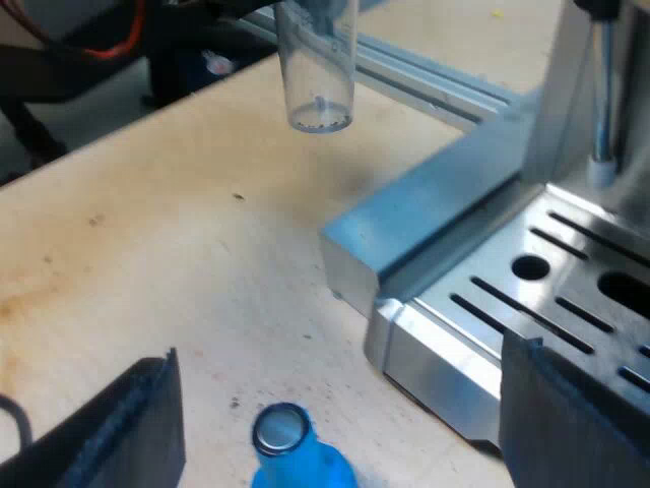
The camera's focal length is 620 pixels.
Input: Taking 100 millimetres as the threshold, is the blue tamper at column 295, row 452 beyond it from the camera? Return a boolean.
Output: True
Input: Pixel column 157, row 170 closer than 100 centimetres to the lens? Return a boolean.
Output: True
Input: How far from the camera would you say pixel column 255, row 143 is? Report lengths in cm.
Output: 51.8
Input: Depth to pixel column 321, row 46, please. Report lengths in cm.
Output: 34.1
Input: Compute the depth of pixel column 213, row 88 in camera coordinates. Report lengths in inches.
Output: 23.2
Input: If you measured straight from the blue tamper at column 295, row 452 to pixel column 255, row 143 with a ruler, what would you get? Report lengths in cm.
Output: 32.9
